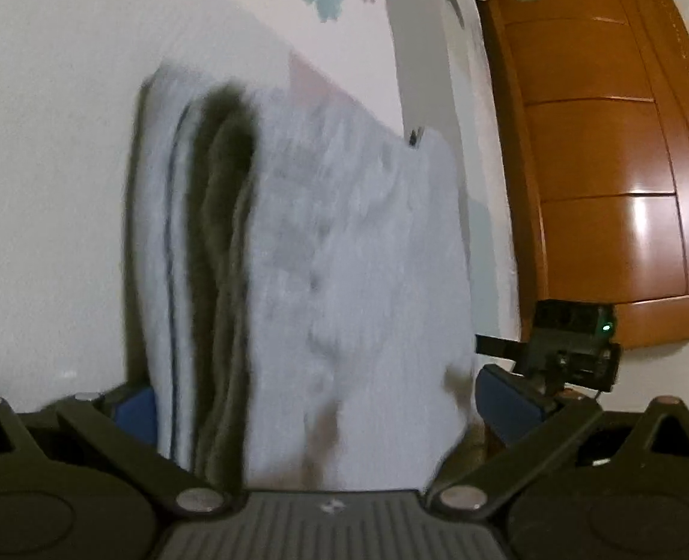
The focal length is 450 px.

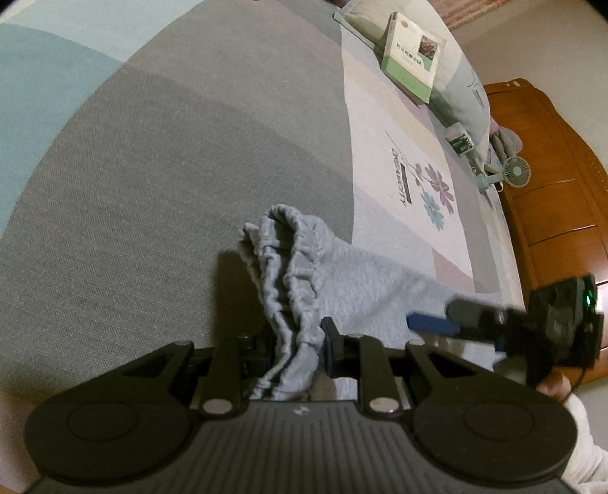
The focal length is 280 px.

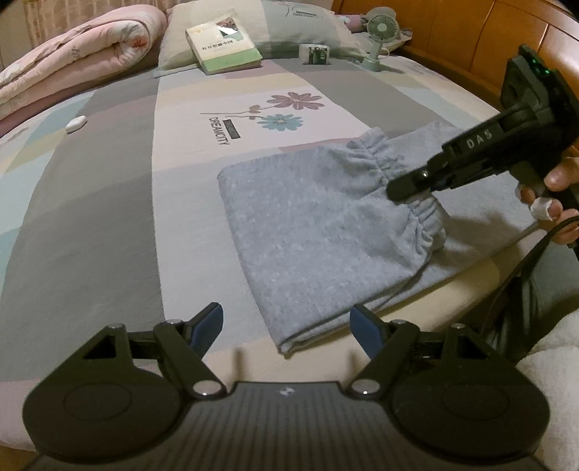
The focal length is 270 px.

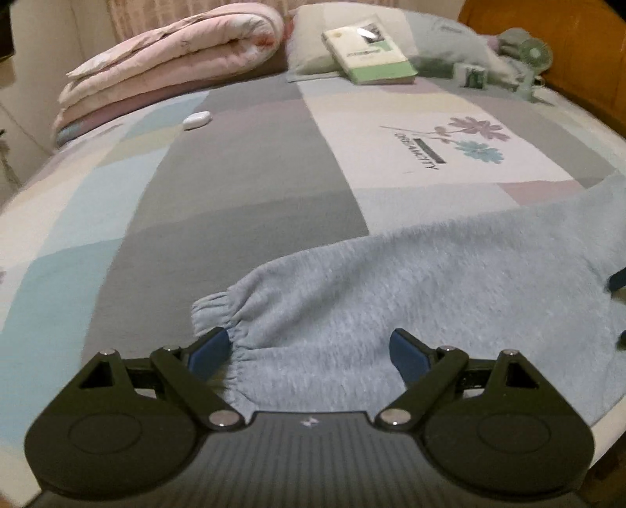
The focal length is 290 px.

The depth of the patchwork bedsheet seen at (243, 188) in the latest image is 29cm.
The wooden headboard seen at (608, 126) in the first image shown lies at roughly 94cm from the camera.
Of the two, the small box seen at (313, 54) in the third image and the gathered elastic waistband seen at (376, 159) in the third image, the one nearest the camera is the gathered elastic waistband.
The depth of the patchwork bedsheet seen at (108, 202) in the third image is 27cm.
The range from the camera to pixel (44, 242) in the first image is 10cm.
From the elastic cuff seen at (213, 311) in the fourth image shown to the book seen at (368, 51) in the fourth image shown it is 74cm.
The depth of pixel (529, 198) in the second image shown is 98cm.
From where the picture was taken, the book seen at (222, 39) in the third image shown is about 61cm away.
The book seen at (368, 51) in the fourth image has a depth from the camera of 59cm.
